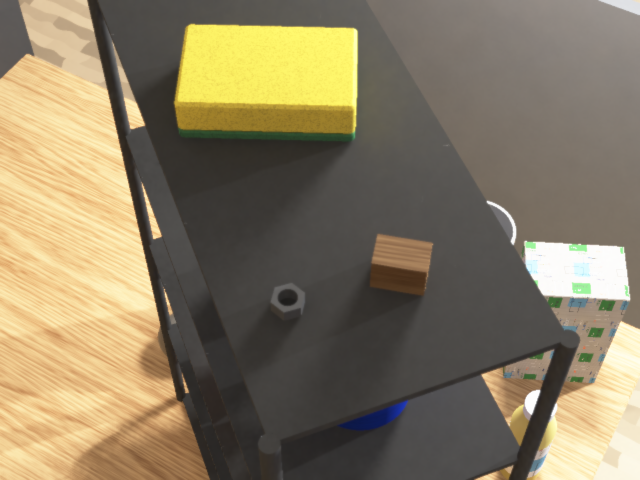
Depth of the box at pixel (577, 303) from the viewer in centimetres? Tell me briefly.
Looks like 105.8 centimeters.
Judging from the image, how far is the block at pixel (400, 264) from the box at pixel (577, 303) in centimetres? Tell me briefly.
Around 55.3 centimeters.
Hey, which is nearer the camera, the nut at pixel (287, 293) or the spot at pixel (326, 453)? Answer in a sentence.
The nearer one is the nut at pixel (287, 293).
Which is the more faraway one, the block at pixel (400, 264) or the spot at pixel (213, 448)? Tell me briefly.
the spot at pixel (213, 448)
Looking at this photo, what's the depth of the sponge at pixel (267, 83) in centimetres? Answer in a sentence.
I'd say 61.4 centimeters.
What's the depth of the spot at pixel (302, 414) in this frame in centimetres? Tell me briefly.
Close to 52.4 centimeters.
